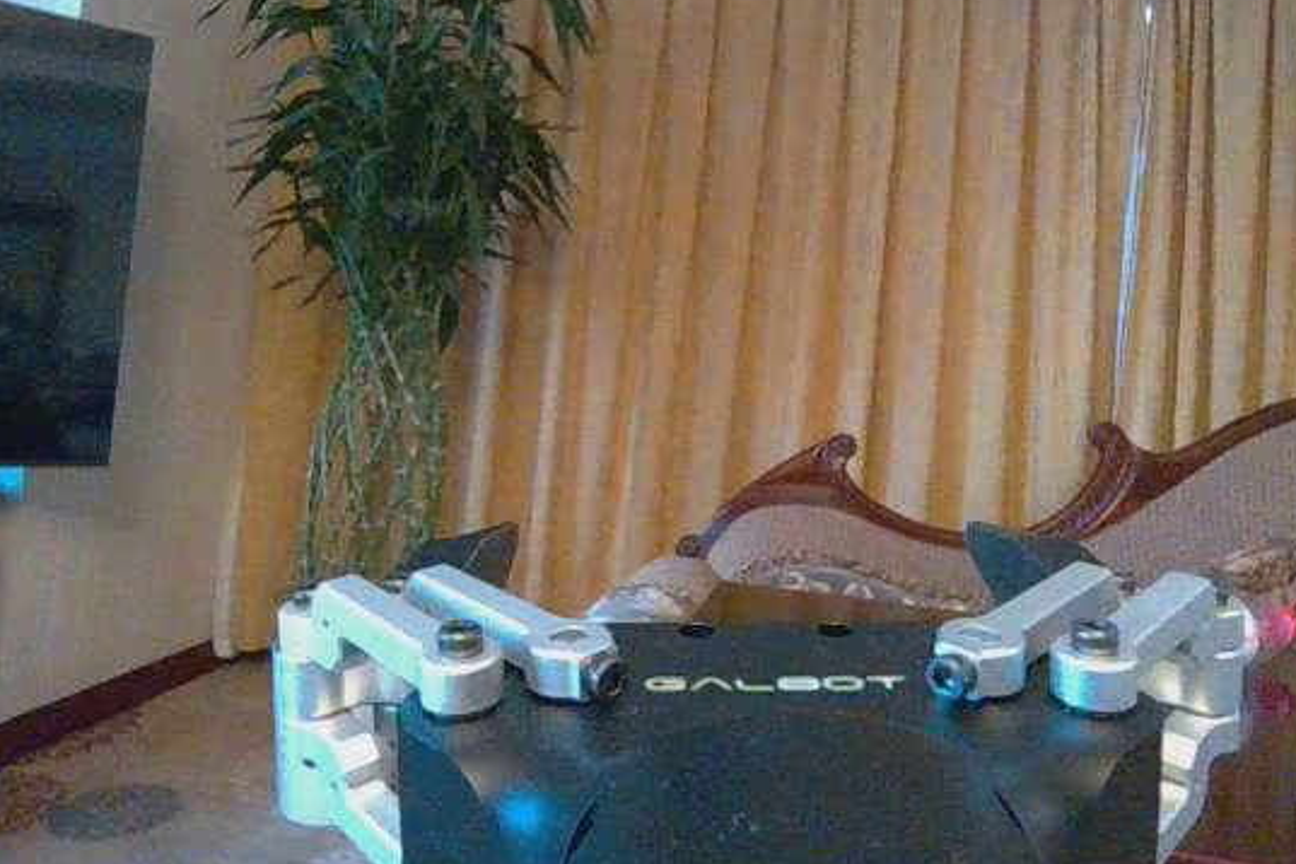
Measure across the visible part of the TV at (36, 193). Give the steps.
Real size ~ 93.7 cm
Opposite edges: (36, 10), (36, 464)
Size in pixels = 464 - 10 = 454 px
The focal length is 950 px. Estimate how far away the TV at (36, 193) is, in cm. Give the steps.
Depth = focal length * real size / size in pixels = 950 * 93.7 / 454 = 196.1 cm
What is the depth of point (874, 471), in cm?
260.6
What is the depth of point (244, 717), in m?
2.481
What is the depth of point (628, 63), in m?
2.779
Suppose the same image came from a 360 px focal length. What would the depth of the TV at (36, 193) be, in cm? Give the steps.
Depth = focal length * real size / size in pixels = 360 * 93.7 / 454 = 74.3 cm
